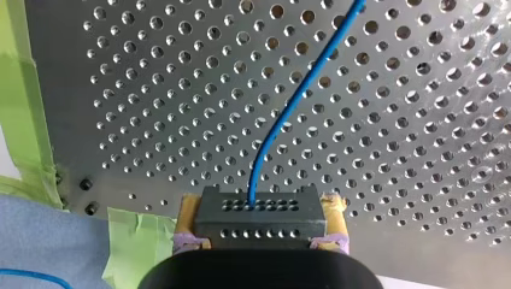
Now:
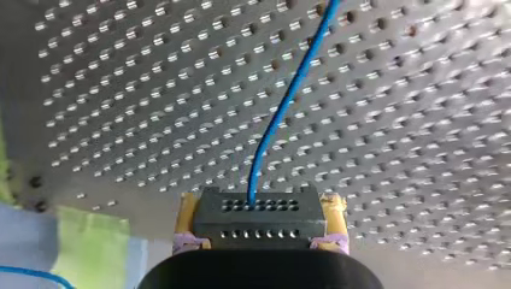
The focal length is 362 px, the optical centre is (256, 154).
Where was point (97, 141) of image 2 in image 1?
[147, 140]
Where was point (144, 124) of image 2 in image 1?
[196, 120]
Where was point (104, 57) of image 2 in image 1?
[155, 52]
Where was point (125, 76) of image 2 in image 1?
[177, 71]
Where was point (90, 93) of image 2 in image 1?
[141, 91]
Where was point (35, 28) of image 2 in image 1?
[83, 26]
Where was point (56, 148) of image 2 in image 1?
[105, 150]
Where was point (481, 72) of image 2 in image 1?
out of view
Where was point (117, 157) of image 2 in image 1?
[168, 155]
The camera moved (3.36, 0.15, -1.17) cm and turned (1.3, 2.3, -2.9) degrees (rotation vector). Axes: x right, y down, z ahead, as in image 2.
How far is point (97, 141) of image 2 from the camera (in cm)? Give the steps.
In image 1: (147, 140)
Lens distortion: small
With the camera's turn undone = (147, 140) rotated by (-1.3, -2.3, 2.9) degrees = (132, 142)
Parallax in x = 132 − 97 = 35 px
Pixels from centre = 132 − 256 = -124 px
Depth = (focal length × move right − pixels from centre × move ahead) ÷ parallax = (362 × 3.36 − (-124) × (-1.17)) ÷ 35 = (1216.32 − 145.08) ÷ 35 = 1071.24 ÷ 35 = 30.6 cm
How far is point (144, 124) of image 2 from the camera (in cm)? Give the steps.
In image 1: (196, 120)
Lens distortion: small
With the camera's turn undone = (196, 120) rotated by (-1.3, -2.3, 2.9) degrees = (183, 125)
Parallax in x = 183 − 144 = 39 px
Pixels from centre = 183 − 256 = -73 px
Depth = (focal length × move right − pixels from centre × move ahead) ÷ parallax = (362 × 3.36 − (-73) × (-1.17)) ÷ 39 = (1216.32 − 85.41) ÷ 39 = 1130.91 ÷ 39 = 29.0 cm
